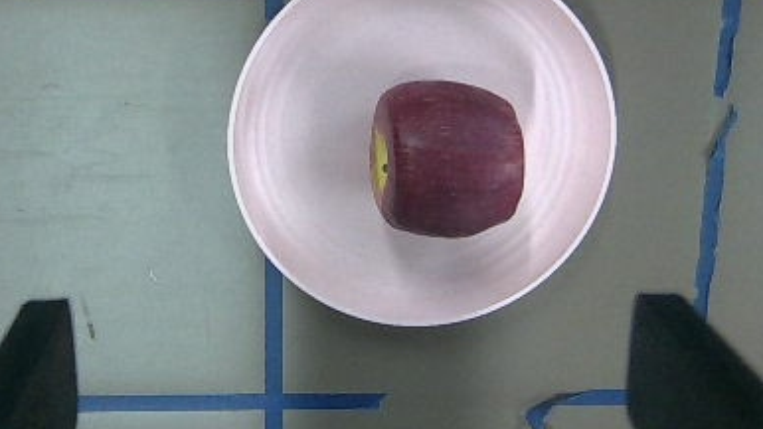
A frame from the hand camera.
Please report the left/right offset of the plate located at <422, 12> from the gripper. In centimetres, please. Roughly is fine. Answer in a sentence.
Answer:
I need to move sideways to line up with the plate located at <422, 12>, and the move is 5 centimetres to the right.
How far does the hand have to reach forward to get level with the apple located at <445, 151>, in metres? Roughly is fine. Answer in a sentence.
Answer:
Moving straight along its axis, the tool tip reaches the level of the apple located at <445, 151> after 0.25 metres.
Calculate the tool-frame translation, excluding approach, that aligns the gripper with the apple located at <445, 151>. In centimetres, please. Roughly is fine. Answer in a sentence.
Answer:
To line the gripper up with the apple located at <445, 151> in its own frame, it should move 6 centimetres to the right and 4 centimetres down.
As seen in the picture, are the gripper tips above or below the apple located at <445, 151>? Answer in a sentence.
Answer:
In the picture, the gripper tips are below the apple located at <445, 151>.
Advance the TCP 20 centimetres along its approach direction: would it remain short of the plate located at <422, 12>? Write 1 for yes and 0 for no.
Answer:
1
